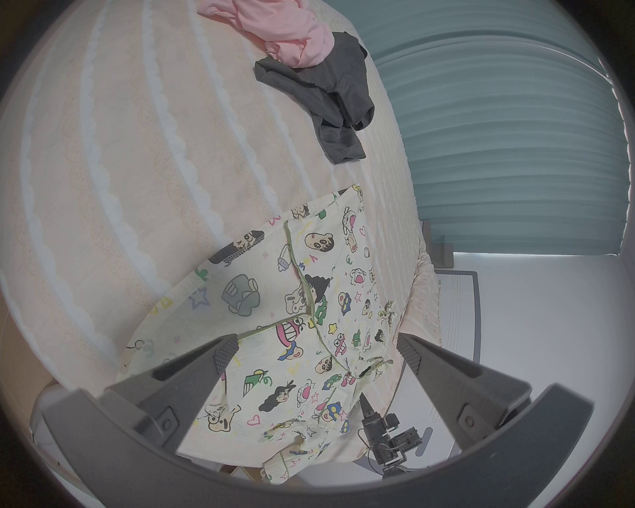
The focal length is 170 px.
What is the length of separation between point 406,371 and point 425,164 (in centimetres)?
145.8

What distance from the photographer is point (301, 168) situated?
243mm

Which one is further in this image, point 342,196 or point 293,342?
point 342,196

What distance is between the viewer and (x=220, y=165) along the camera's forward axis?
154 mm

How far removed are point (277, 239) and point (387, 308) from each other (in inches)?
17.81

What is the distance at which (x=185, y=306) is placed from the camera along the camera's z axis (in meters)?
0.132

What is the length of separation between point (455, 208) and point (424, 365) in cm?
166.0

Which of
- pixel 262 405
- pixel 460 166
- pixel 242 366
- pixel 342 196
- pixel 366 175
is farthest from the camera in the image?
pixel 460 166

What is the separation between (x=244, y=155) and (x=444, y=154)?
1.468 metres

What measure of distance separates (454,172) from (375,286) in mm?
1296

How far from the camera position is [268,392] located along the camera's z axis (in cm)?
19.2

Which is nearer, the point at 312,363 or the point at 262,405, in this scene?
the point at 262,405

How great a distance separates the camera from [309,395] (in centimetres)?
25.6

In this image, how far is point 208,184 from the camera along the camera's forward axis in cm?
14.7

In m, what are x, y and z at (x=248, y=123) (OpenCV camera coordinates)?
(-0.085, -0.163, 0.173)

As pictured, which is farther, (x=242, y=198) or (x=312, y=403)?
(x=312, y=403)

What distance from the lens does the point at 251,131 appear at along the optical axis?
177 mm

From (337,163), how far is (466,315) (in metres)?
1.255

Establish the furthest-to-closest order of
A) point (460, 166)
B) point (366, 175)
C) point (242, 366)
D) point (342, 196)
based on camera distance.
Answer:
point (460, 166) > point (366, 175) > point (342, 196) > point (242, 366)

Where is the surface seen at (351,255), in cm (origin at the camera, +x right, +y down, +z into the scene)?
(6.9, 0.3, 33.8)

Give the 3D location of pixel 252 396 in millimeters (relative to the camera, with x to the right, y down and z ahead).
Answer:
(-83, 184, 174)

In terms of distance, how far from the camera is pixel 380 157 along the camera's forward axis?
51.2 cm

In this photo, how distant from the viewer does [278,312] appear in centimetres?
21.5
